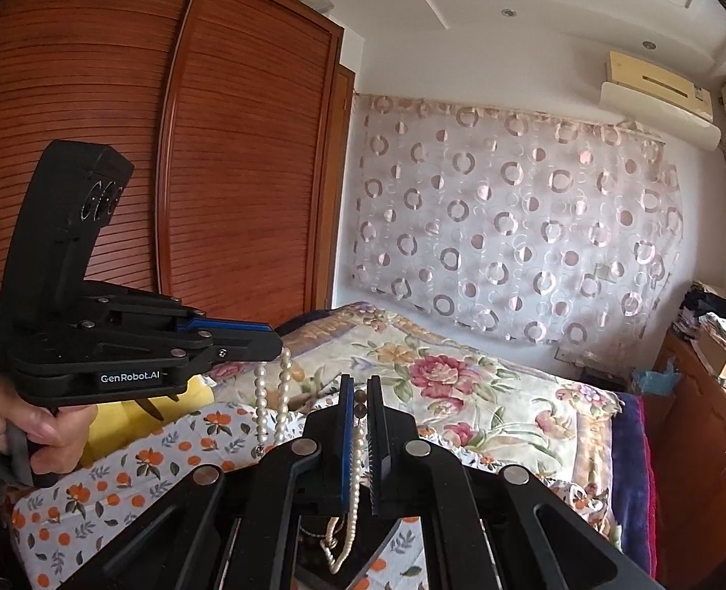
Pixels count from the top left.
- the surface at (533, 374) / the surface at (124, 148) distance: 64.0 inches
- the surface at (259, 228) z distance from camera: 43.2 inches
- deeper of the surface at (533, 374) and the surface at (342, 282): The surface at (342, 282)
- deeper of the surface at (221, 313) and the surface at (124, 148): The surface at (221, 313)
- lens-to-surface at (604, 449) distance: 28.2 inches
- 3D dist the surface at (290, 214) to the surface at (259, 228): 6.6 inches
